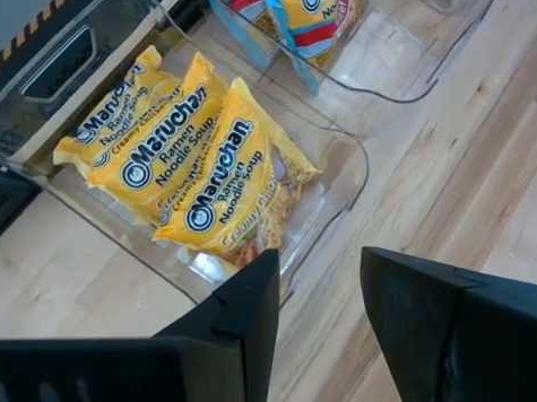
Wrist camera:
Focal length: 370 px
[request] How far does the arm still need to advance before the fingertips are even with the yellow bin seen at <89, 62>? Report lengths in metres. Use a full sentence.
[reply] Along the tool axis, the yellow bin seen at <89, 62> sits beyond the tool tip by 0.251 m.
[request] Find the gripper displacement, left-right and up-down in the camera view, that aligns it with the yellow bin seen at <89, 62>. Report lengths in metres. Use a full sentence.
[reply] To center the yellow bin seen at <89, 62> on the tool axis, the gripper moves 0.187 m left and 0.062 m up.
